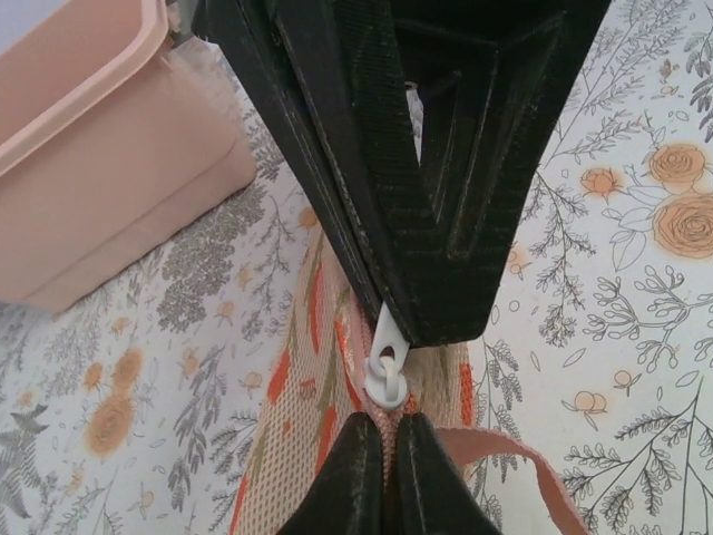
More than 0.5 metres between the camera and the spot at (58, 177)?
no
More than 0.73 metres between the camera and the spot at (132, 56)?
no
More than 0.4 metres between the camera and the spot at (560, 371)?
no
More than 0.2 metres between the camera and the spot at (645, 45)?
yes
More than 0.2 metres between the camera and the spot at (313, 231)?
yes
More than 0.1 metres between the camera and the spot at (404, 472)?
no
